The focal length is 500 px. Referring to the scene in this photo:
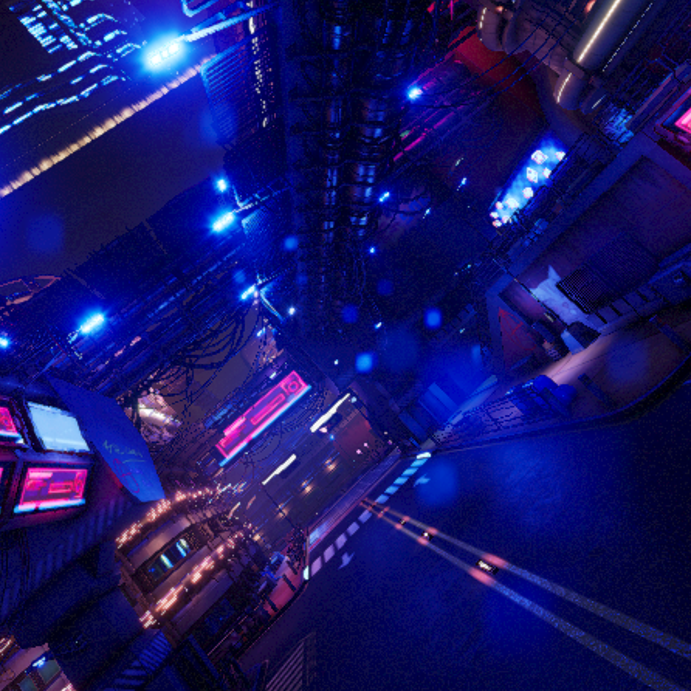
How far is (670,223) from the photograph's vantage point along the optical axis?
15595mm

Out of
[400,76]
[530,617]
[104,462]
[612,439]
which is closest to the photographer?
[530,617]

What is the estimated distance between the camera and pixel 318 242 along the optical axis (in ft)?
77.8

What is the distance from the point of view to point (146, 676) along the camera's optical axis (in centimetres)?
1736

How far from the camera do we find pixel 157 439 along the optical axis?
44.8m

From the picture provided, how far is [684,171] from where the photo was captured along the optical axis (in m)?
13.7

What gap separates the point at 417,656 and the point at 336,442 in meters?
69.8

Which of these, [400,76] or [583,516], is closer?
[583,516]

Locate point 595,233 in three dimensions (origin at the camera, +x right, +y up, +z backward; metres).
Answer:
(9.05, 4.16, -18.14)

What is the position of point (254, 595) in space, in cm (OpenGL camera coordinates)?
(-659, -1760, -3716)

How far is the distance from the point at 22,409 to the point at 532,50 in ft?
81.5

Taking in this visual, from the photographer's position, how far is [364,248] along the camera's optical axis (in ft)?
81.9

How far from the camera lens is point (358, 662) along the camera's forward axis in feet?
44.6

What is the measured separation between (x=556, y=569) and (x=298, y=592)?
22.0 m

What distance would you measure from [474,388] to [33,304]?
31.0 metres

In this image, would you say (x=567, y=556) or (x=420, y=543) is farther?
(x=420, y=543)

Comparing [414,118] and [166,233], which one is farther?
[414,118]

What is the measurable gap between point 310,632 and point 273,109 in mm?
18654

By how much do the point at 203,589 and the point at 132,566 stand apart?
4671mm

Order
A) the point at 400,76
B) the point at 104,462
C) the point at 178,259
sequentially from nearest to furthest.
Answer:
1. the point at 400,76
2. the point at 104,462
3. the point at 178,259

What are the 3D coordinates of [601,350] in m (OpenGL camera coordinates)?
(9.62, -0.10, -19.33)

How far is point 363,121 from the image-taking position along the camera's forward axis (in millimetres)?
15141

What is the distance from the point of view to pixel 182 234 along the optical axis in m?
28.2
